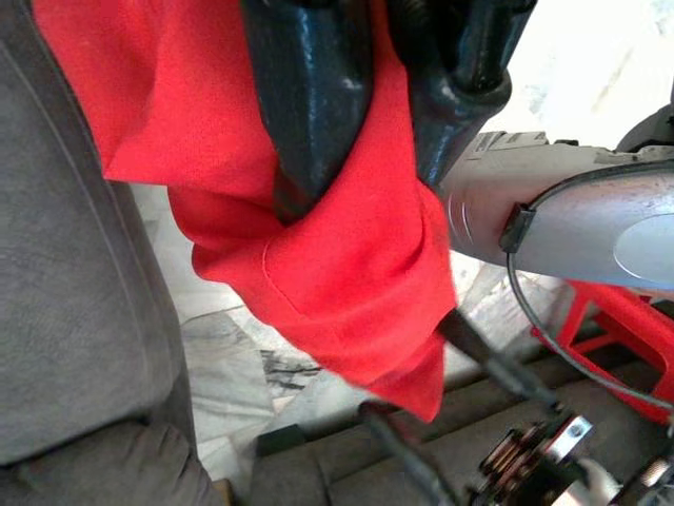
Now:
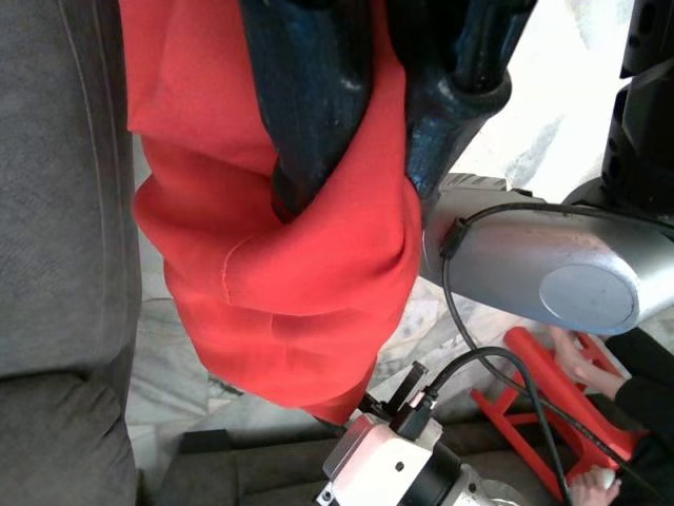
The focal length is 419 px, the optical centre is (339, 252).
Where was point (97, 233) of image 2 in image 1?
[114, 275]
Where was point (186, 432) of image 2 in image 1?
[260, 435]
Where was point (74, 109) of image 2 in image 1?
[48, 151]
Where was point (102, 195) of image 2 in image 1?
[107, 235]
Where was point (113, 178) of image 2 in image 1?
[113, 214]
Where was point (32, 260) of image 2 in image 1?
[55, 322]
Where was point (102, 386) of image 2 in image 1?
[164, 426]
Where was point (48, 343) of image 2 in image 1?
[99, 398]
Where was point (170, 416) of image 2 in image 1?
[239, 425]
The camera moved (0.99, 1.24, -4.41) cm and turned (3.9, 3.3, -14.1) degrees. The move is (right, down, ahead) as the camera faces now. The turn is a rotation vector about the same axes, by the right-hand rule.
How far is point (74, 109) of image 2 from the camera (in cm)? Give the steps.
In image 1: (48, 151)
Lens distortion: small
Without the rotation = (48, 151) rotated by (-3.9, -3.3, 14.1) degrees = (49, 105)
Parallax in x = 49 - 74 = -25 px
Pixels from centre = 49 - 339 = -290 px
Depth = (focal length * move right - pixels from centre * move ahead) / parallax = (419 * 0.99 - (-290) * (-4.41)) / (-25) = (414.81 - 1278.9) / (-25) = -864.09 / (-25) = 34.6 cm
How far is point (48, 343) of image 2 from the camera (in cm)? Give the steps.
In image 1: (99, 398)
Lens distortion: small
Without the rotation = (99, 398) rotated by (-3.9, -3.3, 14.1) degrees = (26, 366)
Parallax in y = 366 - 343 = 23 px
Pixels from centre = 366 - 252 = 114 px
Depth = (focal length * move down - pixels from centre * move ahead) / parallax = (419 * 1.24 - 114 * (-4.41)) / 23 = (519.56 - (-502.74)) / 23 = 1022.3 / 23 = 44.4 cm
